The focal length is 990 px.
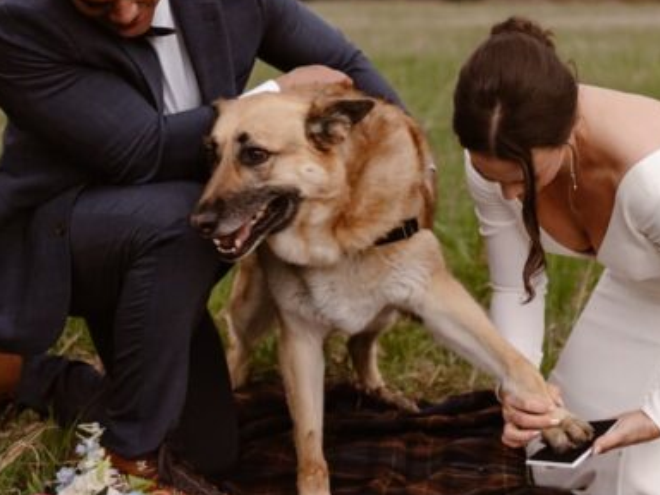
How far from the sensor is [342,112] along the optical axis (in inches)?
148

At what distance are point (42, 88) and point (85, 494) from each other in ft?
5.64

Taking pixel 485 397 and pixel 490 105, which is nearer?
pixel 490 105

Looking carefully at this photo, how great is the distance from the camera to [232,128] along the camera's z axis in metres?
3.78

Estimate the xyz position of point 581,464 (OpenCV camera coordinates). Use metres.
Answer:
(0.90, 0.77, 3.55)

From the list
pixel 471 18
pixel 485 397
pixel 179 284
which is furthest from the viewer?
pixel 471 18

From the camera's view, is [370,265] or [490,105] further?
[370,265]

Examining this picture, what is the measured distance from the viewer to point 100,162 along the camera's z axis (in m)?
3.93

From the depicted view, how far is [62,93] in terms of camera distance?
12.6 feet

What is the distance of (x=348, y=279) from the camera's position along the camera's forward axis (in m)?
3.89

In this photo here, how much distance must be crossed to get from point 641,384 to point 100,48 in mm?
2472

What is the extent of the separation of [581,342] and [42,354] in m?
2.22

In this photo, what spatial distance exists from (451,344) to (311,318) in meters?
0.56

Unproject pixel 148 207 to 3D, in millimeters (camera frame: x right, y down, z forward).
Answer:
(-686, -159, 3806)

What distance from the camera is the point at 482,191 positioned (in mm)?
3776

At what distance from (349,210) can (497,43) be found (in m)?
1.03

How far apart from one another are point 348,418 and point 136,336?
1.25 metres

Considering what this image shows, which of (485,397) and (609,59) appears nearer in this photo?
(485,397)

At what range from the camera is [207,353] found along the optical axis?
4.17 metres

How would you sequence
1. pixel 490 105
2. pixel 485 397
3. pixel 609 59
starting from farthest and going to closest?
1. pixel 609 59
2. pixel 485 397
3. pixel 490 105

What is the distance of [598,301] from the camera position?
3.96 m

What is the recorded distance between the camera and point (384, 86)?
4.60 m

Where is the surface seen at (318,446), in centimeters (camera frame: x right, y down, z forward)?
(-4, 74, 382)
